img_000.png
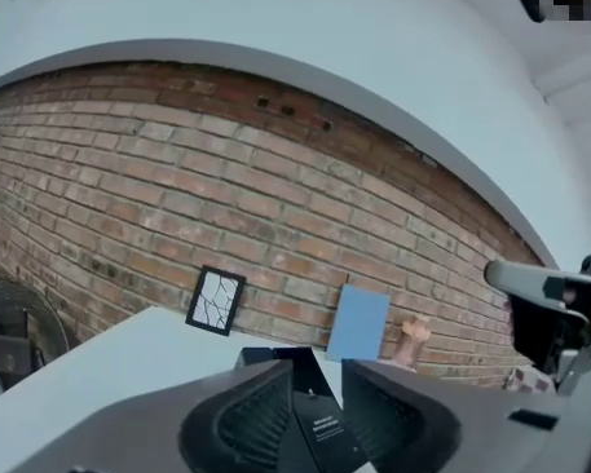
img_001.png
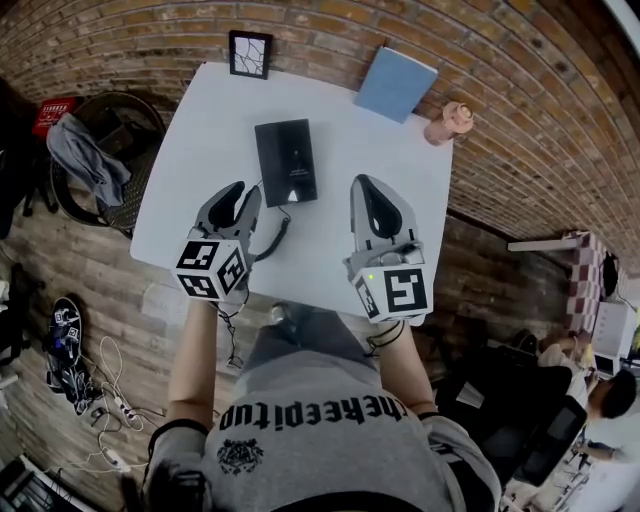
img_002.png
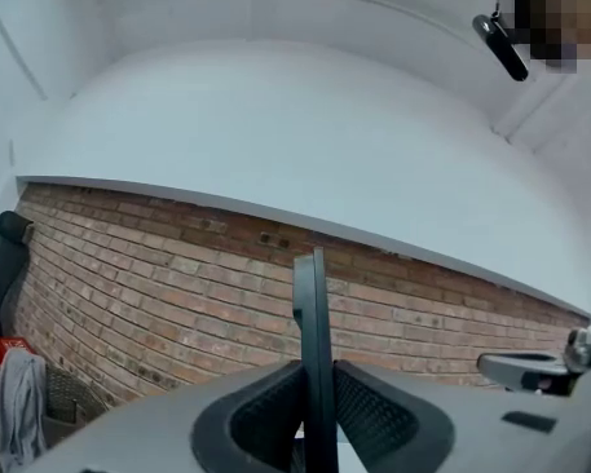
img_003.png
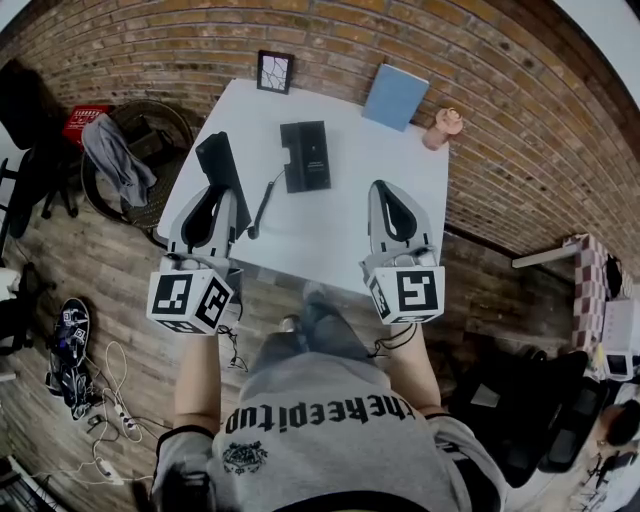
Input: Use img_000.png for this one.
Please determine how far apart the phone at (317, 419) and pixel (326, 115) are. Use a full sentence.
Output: Between the phone at (317, 419) and pixel (326, 115), the distance is 683 millimeters.
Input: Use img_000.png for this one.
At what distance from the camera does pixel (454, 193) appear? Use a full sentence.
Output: From where the picture was taken, pixel (454, 193) is about 571 millimeters away.
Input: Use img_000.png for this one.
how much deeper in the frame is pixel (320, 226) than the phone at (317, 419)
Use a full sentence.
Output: Along the optical axis, pixel (320, 226) is offset behind the phone at (317, 419) by 331 millimeters.
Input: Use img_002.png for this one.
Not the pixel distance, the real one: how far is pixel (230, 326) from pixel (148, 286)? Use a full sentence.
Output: Measured in 3D, the distance from pixel (230, 326) to pixel (148, 286) is 357 millimeters.
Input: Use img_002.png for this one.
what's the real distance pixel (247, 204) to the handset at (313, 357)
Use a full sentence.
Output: The estimated distance from the handset at (313, 357) to pixel (247, 204) is 593 millimeters.
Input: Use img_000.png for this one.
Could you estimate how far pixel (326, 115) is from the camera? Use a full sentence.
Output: The camera depth at pixel (326, 115) is 531 millimeters.
